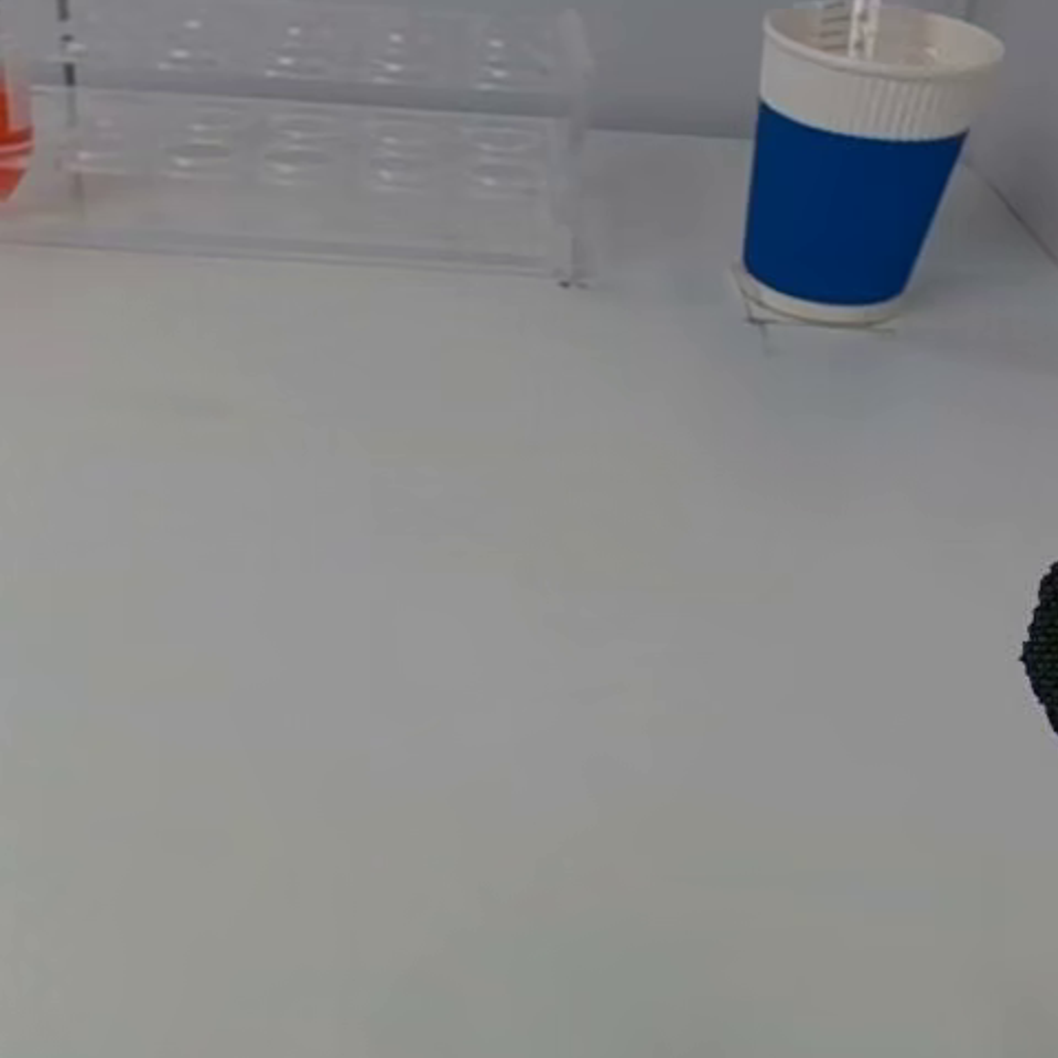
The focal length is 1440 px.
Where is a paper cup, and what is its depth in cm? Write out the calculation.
Location: (865, 117)
Edge pixels: (855, 323), (881, 60)
Span in pixels = sqrt((881 - 855)**2 + (323 - 60)**2) = 264 px
Physical span ~ 8.8 cm
Distance from the camera = focal length * physical span / span in pixels = 1440 * 8.8 / 264 = 48.0 cm
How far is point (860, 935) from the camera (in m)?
0.28
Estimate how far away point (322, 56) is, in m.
0.65
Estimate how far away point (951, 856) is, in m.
0.30
